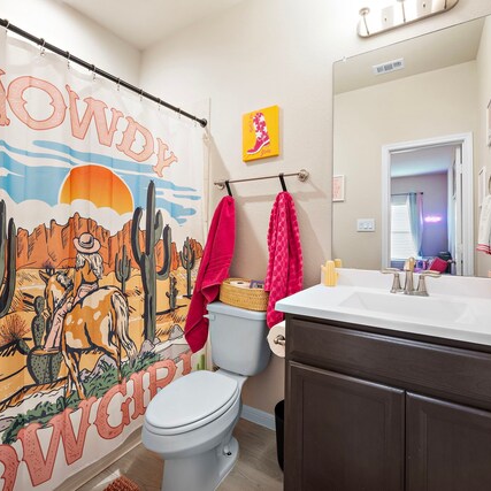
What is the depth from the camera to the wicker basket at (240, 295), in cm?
153.4
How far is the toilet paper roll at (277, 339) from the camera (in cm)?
127.1
